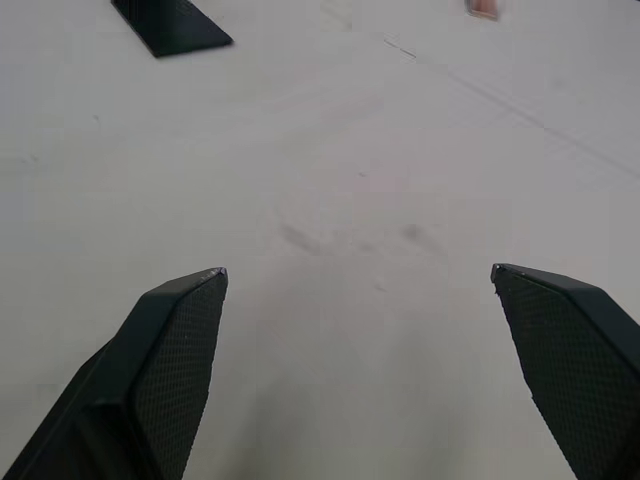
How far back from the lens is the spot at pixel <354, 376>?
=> 0.127 metres
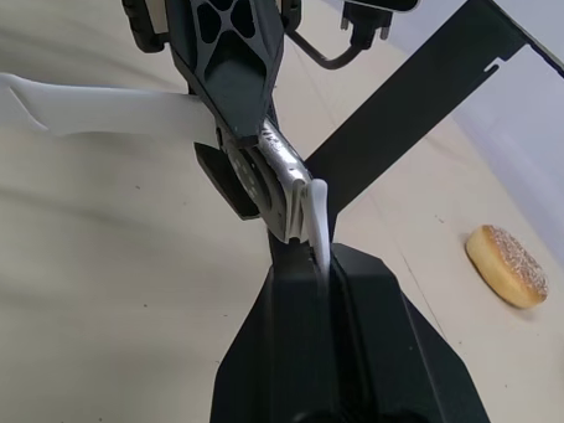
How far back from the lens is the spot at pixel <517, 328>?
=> 0.450 metres
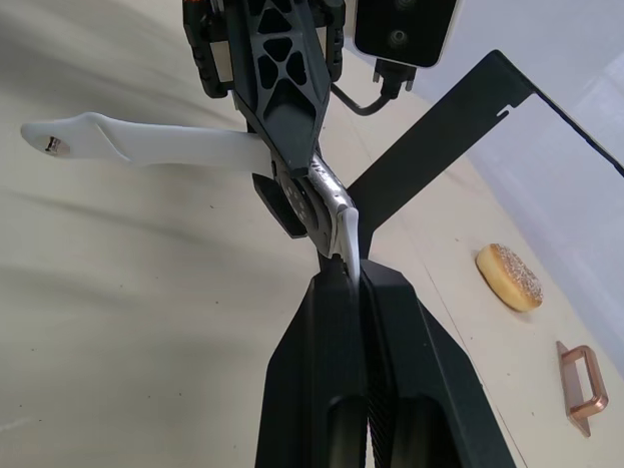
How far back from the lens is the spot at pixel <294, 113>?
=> 0.111 metres
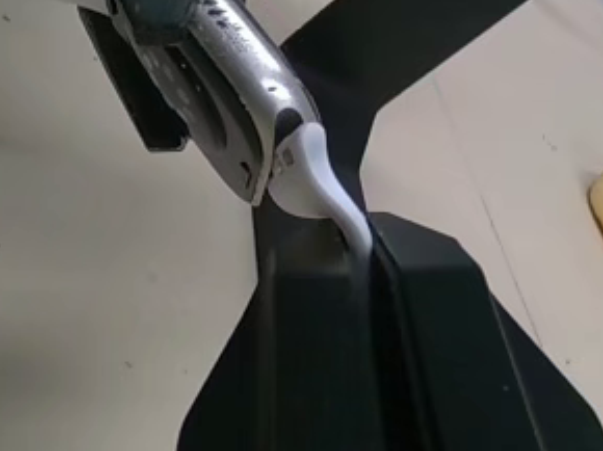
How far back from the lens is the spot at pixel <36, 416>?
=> 0.166 metres
